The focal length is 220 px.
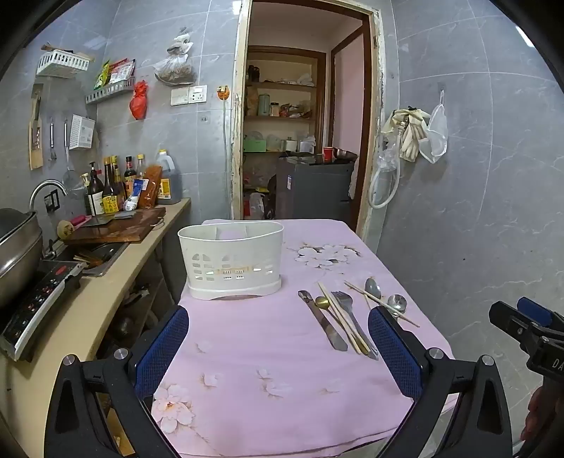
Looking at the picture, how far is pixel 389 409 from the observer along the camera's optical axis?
0.188 meters

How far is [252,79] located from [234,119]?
141.8 cm

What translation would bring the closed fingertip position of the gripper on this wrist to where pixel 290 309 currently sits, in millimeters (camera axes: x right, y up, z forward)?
(21, -80, 249)

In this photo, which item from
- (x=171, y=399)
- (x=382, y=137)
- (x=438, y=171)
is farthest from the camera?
(x=382, y=137)

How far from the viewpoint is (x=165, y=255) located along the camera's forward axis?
3.513 feet

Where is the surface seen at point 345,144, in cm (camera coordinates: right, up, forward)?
(57.3, 86.0, 165.5)

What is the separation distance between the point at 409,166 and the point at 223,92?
3.109 ft

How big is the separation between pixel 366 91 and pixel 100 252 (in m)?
1.423

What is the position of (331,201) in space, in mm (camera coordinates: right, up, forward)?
(372, 314, 1496)

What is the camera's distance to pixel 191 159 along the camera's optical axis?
2.935 feet

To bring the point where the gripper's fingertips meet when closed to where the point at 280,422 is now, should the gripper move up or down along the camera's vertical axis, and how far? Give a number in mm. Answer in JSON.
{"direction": "down", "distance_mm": 166}

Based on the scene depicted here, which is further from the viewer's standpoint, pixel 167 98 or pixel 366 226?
pixel 366 226

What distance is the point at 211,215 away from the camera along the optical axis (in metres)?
1.040

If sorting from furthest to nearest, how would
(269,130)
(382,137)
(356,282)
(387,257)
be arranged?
(269,130)
(387,257)
(382,137)
(356,282)

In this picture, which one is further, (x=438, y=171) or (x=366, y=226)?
(x=366, y=226)

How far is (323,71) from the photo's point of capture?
168.1 centimetres

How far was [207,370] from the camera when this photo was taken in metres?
0.247

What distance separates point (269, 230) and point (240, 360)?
9.38 inches

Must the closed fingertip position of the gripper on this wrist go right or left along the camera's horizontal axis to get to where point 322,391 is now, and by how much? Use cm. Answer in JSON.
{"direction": "right", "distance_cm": 5.4}

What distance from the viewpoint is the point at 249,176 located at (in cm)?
201.4

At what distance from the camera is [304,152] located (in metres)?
1.979

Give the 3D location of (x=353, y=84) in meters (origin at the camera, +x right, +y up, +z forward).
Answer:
(0.605, 1.306, 1.329)

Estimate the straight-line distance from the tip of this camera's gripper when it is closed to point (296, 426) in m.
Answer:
0.177

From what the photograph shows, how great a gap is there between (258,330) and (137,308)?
75.0 centimetres

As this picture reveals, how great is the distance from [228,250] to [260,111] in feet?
6.852

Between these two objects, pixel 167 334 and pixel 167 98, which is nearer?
pixel 167 334

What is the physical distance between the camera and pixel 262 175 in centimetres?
212.6
